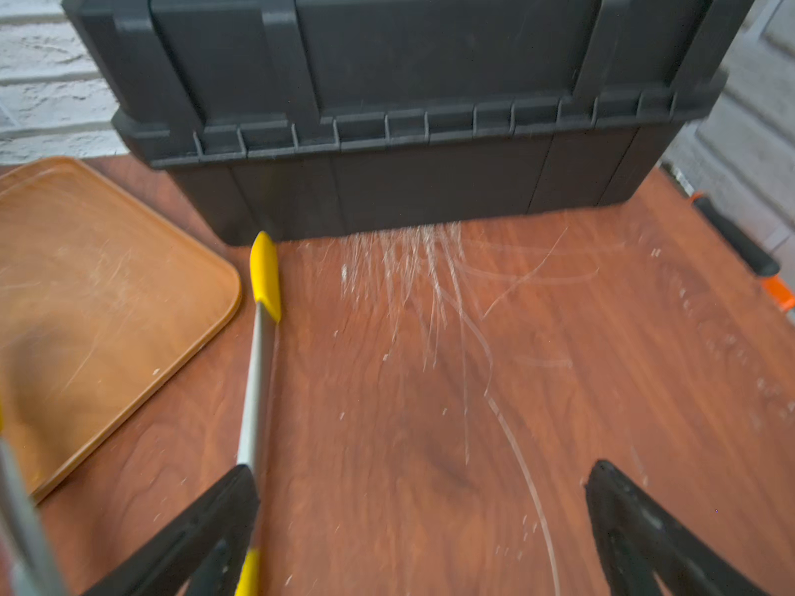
Depth to the black toolbox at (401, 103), please. In inches, please. Roughly is fine. 8 in
Need the vertical delta between the gripper's pointing axis and the black toolbox in tool coordinates. In inches, please. Roughly is fine. Up 4 in
Distance of the brown tray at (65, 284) from the gripper fingertips in inches? Roughly is fine. 13 in
